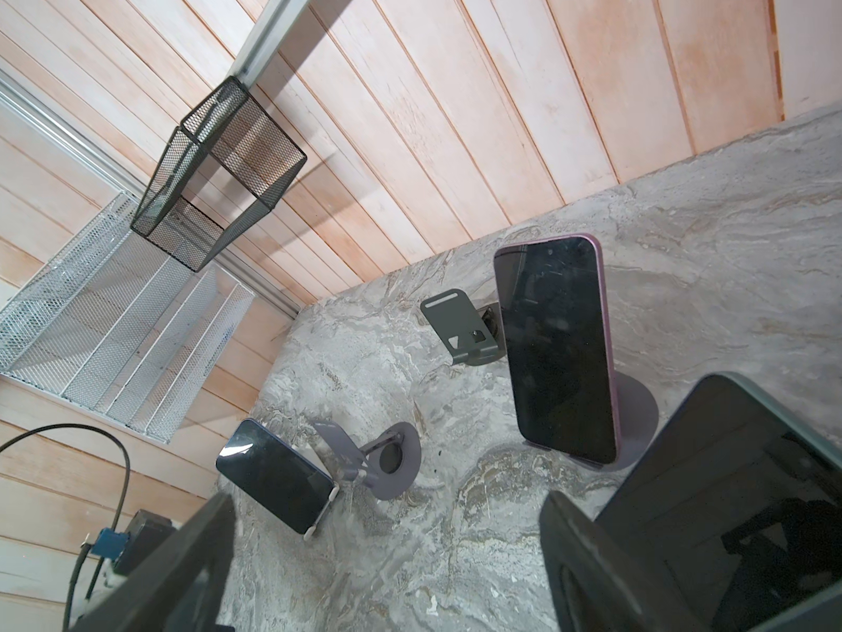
left shift needed to align gripper with the purple stand at (638, 422)?
[1] Yes
[2] No
Answer: [2]
I need to know whether the purple phone at (555, 351) is less than 340 millimeters from the hand's fingertips.
[1] No
[2] Yes
Answer: [2]
The gripper needs to line up with the dark-cased phone at (753, 503); what side-to-side move does that take?
[1] left by 153 millimeters
[2] right by 153 millimeters
Answer: [2]
